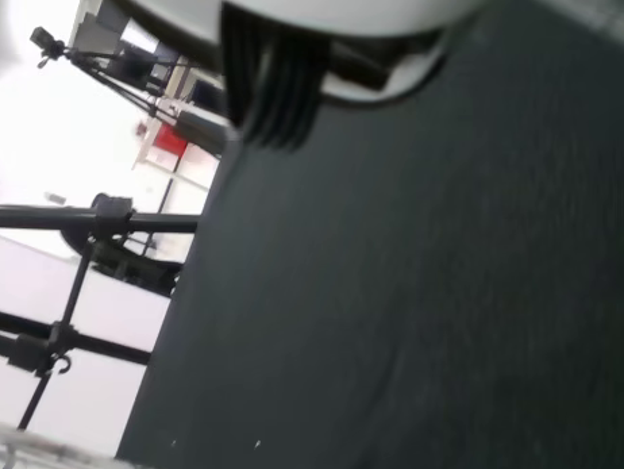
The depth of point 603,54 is 170 millimeters.
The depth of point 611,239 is 141 millimeters.
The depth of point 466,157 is 216 millimeters.
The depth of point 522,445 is 142 millimeters.
